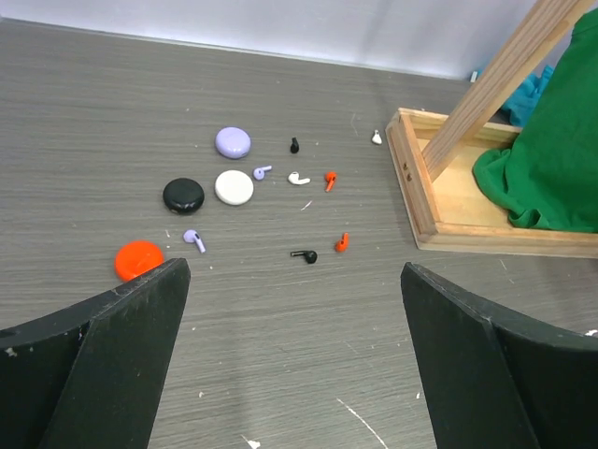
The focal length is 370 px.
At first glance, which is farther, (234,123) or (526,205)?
(526,205)

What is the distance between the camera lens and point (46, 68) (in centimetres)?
50.9

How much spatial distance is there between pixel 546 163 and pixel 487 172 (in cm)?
9.5

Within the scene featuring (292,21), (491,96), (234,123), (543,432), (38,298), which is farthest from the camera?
(292,21)

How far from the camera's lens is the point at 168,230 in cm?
43.3

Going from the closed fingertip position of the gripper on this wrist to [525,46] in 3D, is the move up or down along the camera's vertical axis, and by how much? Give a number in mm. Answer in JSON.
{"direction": "up", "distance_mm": 203}

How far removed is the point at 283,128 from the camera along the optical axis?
0.57 m

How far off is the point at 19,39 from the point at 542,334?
0.70 m

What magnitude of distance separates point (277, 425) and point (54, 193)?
35.6 centimetres

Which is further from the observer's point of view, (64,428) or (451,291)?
(451,291)

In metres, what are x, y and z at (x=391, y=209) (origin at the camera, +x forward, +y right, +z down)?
(0.545, 0.138, -0.025)

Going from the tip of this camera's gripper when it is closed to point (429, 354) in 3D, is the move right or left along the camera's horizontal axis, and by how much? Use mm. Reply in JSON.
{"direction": "right", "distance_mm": 45}

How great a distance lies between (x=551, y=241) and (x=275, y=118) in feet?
1.49

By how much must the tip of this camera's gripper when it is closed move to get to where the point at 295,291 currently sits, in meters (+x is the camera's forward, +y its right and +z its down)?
(0.287, -0.002, 0.061)

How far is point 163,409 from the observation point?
0.34 m

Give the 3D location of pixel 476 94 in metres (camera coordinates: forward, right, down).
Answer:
(0.442, 0.215, -0.160)

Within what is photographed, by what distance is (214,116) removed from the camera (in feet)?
1.79

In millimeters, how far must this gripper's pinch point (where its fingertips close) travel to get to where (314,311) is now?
293

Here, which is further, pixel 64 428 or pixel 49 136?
pixel 49 136

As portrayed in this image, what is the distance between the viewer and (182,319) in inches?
15.20

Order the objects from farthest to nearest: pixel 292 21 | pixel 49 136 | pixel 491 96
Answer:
pixel 292 21
pixel 49 136
pixel 491 96

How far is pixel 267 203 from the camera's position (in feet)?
1.61

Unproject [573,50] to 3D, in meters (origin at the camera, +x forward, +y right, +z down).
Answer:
(0.545, 0.411, -0.264)

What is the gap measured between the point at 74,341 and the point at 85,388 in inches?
0.47

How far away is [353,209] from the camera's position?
52.5 cm

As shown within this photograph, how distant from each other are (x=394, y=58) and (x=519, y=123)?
27.9 centimetres

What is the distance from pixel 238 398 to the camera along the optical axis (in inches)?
14.22
